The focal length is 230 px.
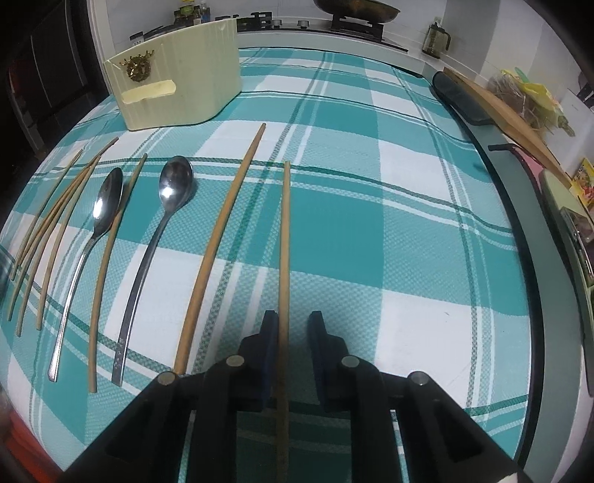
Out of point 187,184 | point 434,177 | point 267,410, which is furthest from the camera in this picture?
point 434,177

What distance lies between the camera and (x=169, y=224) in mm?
155

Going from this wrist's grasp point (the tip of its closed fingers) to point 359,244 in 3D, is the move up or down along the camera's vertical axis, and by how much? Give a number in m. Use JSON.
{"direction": "up", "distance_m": 0.045}

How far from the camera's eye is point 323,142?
20.4 cm

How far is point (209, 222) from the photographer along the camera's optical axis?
157 mm

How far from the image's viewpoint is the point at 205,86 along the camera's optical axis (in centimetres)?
18.8

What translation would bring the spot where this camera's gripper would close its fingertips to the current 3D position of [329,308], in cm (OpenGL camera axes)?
(2.0, 0.7, -0.1)

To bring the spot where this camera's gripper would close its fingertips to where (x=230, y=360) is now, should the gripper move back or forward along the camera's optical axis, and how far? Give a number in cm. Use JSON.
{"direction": "back", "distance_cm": 5.5}

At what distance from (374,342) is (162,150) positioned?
0.867 feet

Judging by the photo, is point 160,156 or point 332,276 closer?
point 332,276

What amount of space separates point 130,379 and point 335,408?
12.6cm

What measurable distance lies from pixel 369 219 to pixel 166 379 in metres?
0.157

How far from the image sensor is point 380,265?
14.3cm

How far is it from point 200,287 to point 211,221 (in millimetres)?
51

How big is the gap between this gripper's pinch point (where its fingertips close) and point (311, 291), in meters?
0.020

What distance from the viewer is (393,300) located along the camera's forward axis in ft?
0.434

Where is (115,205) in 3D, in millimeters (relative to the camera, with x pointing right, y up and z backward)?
(-154, 45, -149)

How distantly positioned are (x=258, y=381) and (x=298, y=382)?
0.052 meters

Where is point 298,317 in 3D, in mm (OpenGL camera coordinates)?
(3, -35, -127)

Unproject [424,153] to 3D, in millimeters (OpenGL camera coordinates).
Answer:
(151, 119, -210)

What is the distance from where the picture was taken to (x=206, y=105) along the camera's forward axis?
210 mm

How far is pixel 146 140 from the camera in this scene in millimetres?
212

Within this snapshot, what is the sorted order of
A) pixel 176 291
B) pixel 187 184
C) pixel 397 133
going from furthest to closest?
pixel 397 133 > pixel 187 184 > pixel 176 291

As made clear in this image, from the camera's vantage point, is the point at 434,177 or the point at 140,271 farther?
the point at 434,177

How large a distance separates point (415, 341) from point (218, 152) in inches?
8.86

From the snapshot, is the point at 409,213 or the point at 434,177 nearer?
the point at 409,213

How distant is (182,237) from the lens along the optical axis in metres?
0.150
